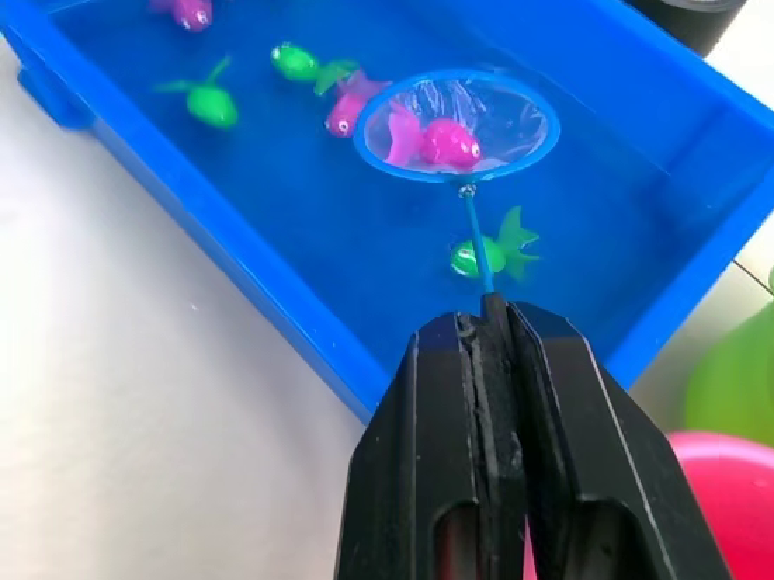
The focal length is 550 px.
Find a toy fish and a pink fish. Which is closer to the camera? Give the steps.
Toy fish: pixel (447, 143), depth ≈ 19.8 cm
Pink fish: pixel (357, 90), depth ≈ 25.1 cm
Depths: 19.8 < 25.1
Answer: toy fish
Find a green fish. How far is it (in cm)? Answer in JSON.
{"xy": [503, 252], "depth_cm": 23.4}
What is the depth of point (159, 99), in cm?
24.2
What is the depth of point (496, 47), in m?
0.290
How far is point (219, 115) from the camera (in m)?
0.236
